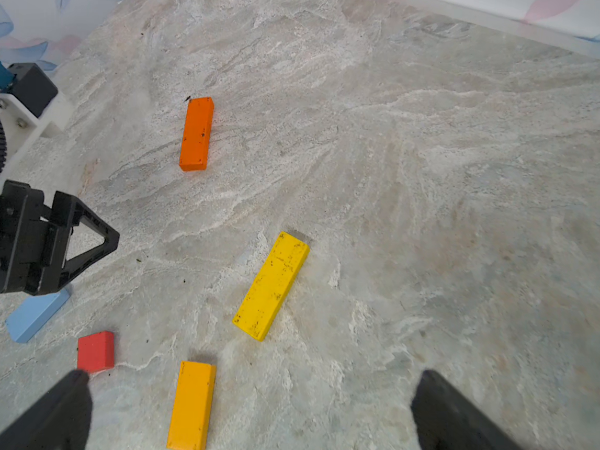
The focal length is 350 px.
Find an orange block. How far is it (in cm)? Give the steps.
Location: (200, 107)
Opposite edges: (192, 171), (201, 97)
Span in the image = √((201 - 192)² + (171 - 97)²) = 75 px
Real span ≈ 9.1 cm
Depth = focal length × real span / span in the image = 350 × 9.1 / 75 = 42.5 cm
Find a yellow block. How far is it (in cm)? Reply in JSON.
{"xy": [262, 301], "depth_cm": 31.1}
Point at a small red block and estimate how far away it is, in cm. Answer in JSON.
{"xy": [95, 347], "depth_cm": 32.6}
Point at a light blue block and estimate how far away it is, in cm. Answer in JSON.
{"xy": [39, 308], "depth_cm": 35.6}
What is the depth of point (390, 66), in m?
0.41
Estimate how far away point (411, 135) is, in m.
0.36
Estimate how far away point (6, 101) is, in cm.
24.3
